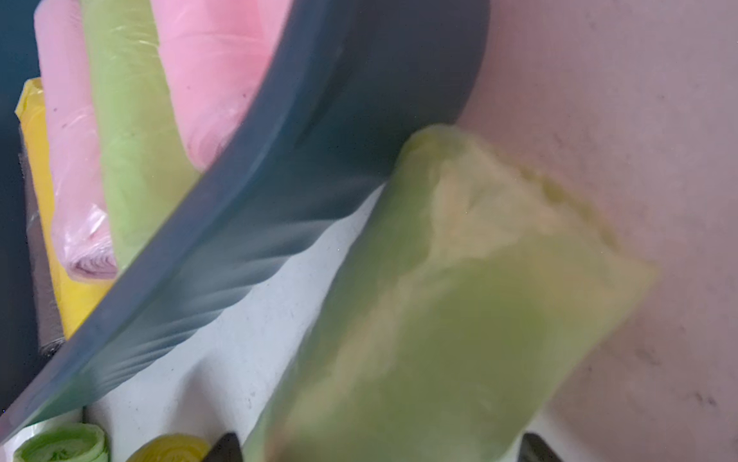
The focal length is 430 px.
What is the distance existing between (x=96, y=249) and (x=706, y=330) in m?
0.20

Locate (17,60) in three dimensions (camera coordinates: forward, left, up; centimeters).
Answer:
(30.1, 24.4, 11.1)

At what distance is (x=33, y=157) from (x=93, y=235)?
9.7cm

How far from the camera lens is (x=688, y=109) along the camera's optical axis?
3.38 inches

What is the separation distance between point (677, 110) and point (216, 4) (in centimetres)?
12.5

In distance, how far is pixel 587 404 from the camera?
4.00 inches

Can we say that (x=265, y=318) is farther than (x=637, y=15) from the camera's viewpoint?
Yes

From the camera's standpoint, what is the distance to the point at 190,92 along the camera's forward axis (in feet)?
0.43

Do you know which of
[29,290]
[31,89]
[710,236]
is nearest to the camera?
[710,236]

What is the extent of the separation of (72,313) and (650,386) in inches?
9.21

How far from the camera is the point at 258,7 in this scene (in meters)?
0.12

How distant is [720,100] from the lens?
0.08 m

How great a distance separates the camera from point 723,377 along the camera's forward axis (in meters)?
0.09

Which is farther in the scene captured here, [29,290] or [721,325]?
[29,290]

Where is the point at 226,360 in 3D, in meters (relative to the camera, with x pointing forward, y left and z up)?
(0.204, 0.066, -0.055)

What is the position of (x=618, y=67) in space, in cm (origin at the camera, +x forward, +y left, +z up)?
(9.3, -5.5, 3.4)

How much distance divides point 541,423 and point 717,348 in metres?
0.04

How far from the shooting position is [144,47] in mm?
159

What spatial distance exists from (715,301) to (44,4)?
0.920ft

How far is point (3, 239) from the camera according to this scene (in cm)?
30.3

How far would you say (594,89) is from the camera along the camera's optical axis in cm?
9.7

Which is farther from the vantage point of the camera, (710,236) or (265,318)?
(265,318)

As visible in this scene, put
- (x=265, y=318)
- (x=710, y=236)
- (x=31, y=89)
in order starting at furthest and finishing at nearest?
(x=31, y=89) → (x=265, y=318) → (x=710, y=236)
